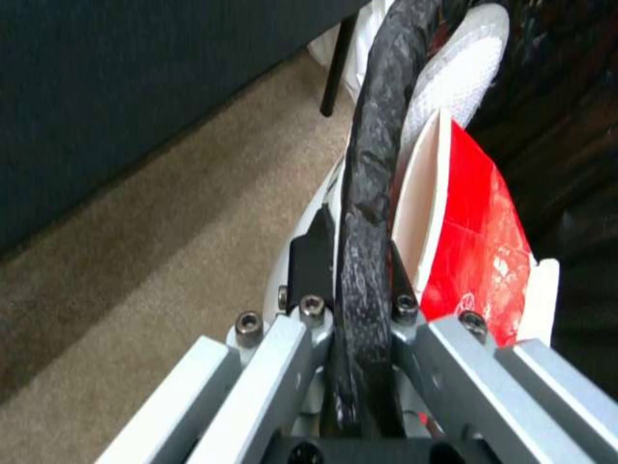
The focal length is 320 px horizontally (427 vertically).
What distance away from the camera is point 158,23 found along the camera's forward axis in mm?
220

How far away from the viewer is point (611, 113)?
0.181 meters

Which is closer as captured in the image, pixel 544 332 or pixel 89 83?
pixel 544 332

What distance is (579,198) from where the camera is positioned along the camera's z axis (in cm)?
20.8

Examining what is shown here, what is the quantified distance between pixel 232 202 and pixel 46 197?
28.0 centimetres

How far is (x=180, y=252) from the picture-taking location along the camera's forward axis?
44.6 centimetres

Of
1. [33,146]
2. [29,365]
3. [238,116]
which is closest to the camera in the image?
[33,146]

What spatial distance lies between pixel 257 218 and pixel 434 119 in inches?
14.73

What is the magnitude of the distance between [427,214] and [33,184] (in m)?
0.255

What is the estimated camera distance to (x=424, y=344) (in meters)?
0.088

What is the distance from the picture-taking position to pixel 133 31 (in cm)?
20.9

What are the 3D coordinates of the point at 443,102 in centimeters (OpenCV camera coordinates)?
(6.6, -4.7, 15.1)

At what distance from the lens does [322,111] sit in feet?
2.017

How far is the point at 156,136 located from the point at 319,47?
457 millimetres

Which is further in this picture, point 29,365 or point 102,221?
point 102,221

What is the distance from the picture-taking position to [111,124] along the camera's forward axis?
0.770 ft

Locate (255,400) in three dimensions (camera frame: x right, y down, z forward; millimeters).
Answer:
(-11, 27, 67)
